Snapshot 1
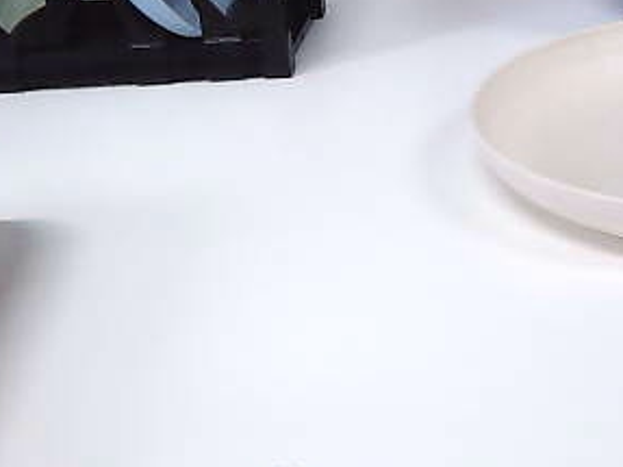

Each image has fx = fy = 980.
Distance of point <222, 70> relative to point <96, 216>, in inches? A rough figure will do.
7 inches.

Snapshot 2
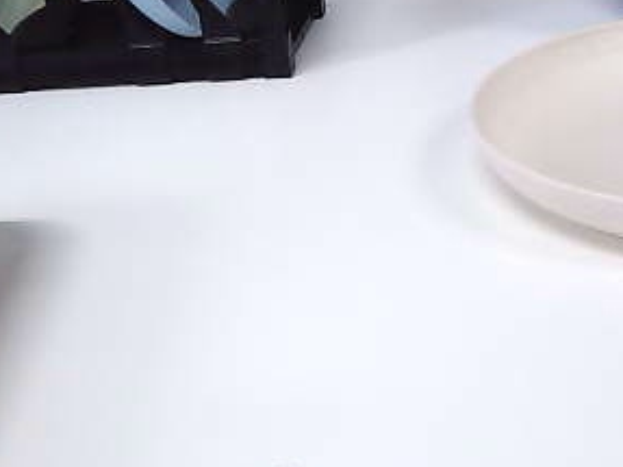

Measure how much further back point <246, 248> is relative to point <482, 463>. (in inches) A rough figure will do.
5 inches.

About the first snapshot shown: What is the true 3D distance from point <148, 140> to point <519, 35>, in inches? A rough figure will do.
9 inches.

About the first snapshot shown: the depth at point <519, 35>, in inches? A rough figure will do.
23 inches.

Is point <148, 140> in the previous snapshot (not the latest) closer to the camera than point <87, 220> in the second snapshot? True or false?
False.

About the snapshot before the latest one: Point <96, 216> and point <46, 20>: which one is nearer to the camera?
Point <96, 216>.

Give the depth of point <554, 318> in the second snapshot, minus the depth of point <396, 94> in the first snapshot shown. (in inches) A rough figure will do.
-8 inches.

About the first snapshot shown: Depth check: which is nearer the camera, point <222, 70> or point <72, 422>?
Point <72, 422>.

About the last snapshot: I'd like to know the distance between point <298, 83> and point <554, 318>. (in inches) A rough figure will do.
11 inches.

